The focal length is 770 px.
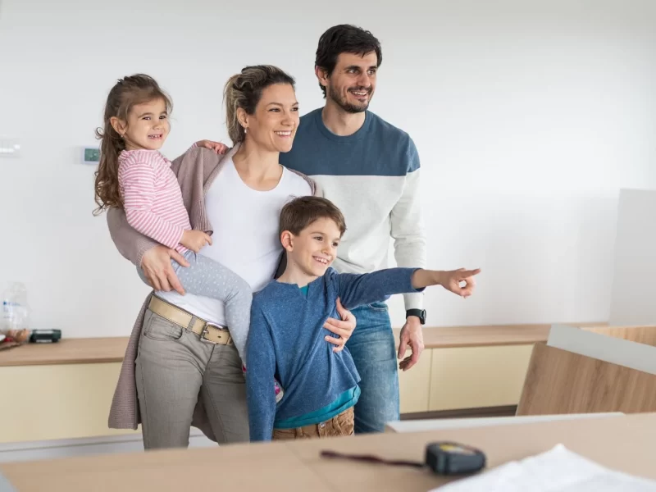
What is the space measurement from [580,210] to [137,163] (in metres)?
3.12

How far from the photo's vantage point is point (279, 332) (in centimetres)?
206

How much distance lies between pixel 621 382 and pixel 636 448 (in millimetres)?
1086

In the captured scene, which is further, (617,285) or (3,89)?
(617,285)

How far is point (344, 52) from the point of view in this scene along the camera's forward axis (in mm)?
2318

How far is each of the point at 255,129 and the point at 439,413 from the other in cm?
242

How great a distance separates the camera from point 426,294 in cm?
415

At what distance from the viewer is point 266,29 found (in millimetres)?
3717

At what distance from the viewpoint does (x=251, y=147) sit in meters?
2.15

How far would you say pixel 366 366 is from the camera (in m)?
2.29

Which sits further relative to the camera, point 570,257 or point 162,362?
point 570,257

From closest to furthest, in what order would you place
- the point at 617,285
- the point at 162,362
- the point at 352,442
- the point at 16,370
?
the point at 352,442
the point at 162,362
the point at 16,370
the point at 617,285

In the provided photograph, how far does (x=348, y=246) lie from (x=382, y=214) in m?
0.14

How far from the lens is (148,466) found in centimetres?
105

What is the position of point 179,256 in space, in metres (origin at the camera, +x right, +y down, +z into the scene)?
(-0.39, 0.03, 2.04)

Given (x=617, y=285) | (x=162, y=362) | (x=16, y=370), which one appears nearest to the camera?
(x=162, y=362)

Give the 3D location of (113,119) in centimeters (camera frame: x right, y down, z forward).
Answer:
(-59, -35, 212)

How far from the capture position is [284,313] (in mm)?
2066

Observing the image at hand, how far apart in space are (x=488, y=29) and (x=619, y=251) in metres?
1.39

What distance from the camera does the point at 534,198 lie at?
4359 millimetres

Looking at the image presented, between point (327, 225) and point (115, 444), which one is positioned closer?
point (327, 225)

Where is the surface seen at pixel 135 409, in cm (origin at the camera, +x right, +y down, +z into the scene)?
(-53, 45, 213)

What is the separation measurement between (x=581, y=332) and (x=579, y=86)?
2451 mm
